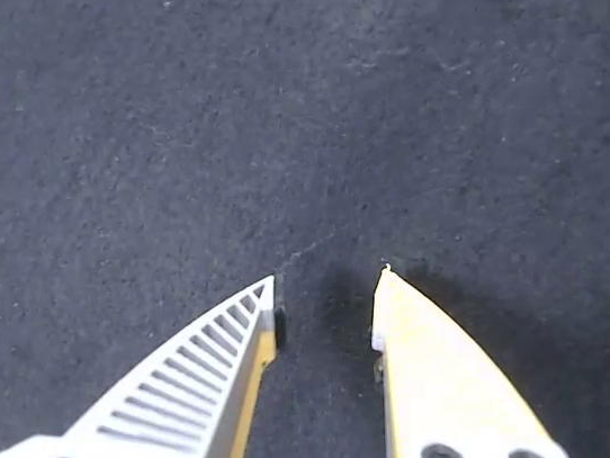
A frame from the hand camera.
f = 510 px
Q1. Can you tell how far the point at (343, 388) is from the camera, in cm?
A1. Around 13.2 cm.

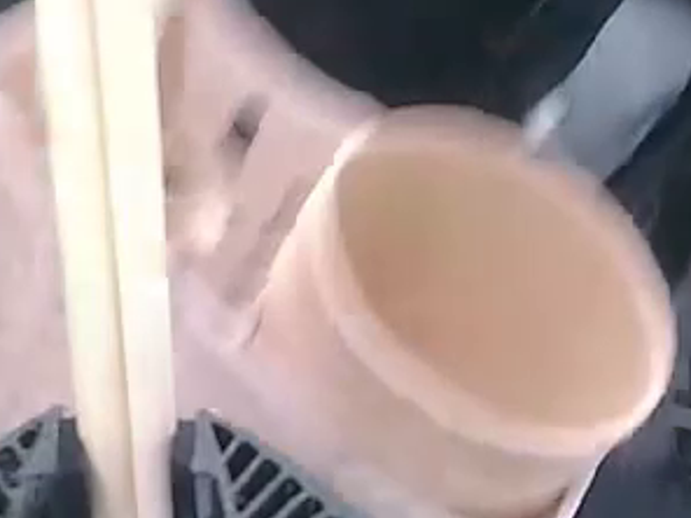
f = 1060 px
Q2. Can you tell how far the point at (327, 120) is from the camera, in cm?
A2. Around 27.7 cm.

